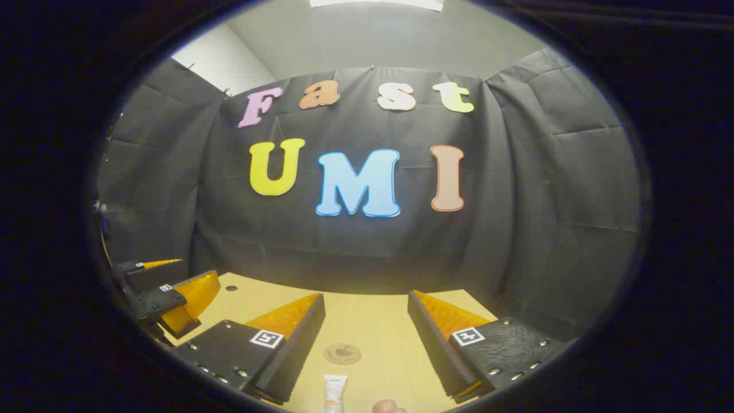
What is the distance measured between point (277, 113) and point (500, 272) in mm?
1482

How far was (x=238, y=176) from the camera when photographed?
30.47 inches

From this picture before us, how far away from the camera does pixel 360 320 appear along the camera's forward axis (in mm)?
478

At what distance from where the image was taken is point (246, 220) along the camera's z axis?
76.5 cm

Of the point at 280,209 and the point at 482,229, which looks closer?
the point at 482,229

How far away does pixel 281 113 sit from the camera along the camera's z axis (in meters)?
0.79

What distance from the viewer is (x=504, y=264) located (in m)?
0.66

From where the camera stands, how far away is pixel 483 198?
0.68 metres

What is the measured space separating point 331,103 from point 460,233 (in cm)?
93.7

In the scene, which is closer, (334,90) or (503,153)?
(503,153)

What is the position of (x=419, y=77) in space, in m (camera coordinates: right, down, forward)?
(0.300, -0.882, 0.762)

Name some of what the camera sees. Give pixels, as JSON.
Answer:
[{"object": "round brown coaster", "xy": [342, 353]}, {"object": "toothpaste", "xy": [335, 392]}]

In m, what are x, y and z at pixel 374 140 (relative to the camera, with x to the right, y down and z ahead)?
(0.028, -0.355, 0.756)

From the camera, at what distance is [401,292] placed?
700 mm

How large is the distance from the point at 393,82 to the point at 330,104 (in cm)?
37.9

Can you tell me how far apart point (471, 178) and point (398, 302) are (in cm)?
65.1

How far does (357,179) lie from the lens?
0.74 meters
